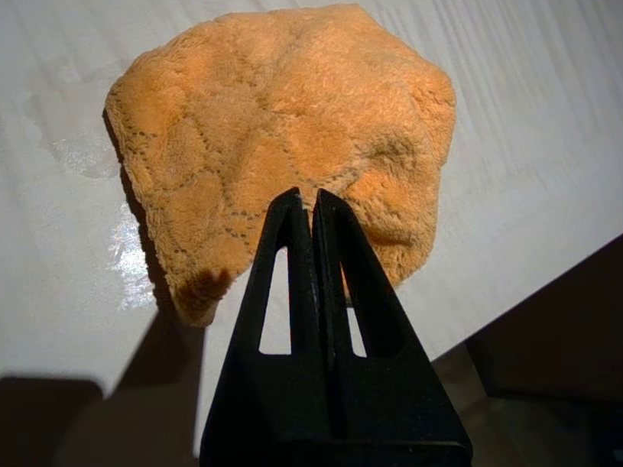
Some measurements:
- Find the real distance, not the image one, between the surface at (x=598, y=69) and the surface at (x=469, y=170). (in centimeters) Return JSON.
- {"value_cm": 17.5}
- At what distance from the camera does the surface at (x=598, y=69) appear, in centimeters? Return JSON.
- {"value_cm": 40.7}
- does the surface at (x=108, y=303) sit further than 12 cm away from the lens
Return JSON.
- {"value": true}
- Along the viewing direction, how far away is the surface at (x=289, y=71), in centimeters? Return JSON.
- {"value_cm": 20.1}
